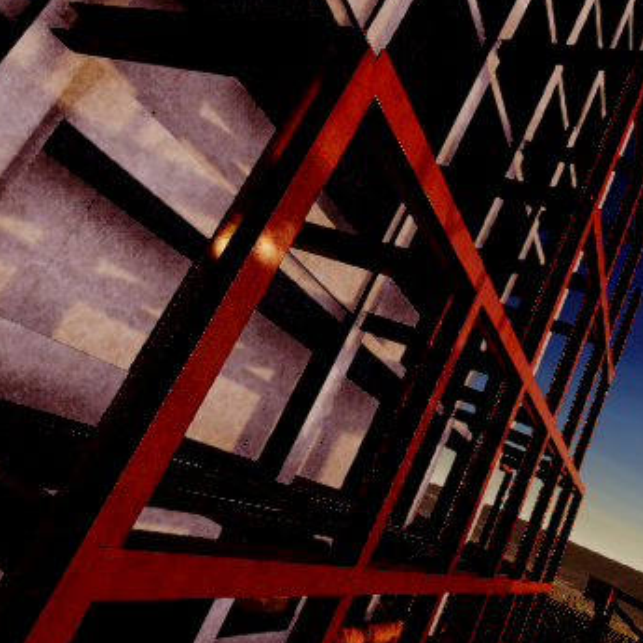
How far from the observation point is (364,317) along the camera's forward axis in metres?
13.2

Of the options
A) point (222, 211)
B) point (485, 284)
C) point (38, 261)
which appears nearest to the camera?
point (485, 284)

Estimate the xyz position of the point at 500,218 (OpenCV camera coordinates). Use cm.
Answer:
(698, -398, 2220)

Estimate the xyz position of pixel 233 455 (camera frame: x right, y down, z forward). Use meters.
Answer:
(-2.24, 3.65, 17.10)

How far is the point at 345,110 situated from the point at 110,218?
924 cm

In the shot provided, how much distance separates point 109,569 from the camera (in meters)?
4.05

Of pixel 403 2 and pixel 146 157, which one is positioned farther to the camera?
pixel 403 2

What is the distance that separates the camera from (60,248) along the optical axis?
12111 millimetres

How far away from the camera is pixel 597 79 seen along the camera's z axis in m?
22.1

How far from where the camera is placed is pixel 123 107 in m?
7.69

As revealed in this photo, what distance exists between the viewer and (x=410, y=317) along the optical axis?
79.9 ft

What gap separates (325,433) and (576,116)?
15391 mm

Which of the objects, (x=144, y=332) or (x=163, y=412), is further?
(x=144, y=332)

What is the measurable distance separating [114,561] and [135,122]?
5.59 metres

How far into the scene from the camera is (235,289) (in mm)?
4165

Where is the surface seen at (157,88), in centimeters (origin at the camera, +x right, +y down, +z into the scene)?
(-316, -467, 1256)

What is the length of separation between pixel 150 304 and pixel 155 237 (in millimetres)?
1511

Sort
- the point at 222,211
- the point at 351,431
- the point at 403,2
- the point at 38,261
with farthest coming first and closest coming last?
the point at 351,431
the point at 38,261
the point at 403,2
the point at 222,211

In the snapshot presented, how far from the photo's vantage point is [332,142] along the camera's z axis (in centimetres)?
448

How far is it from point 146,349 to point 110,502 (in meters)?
0.96

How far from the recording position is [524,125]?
17805 millimetres

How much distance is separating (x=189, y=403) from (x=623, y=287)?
18.2 meters

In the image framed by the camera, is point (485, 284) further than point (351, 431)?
No
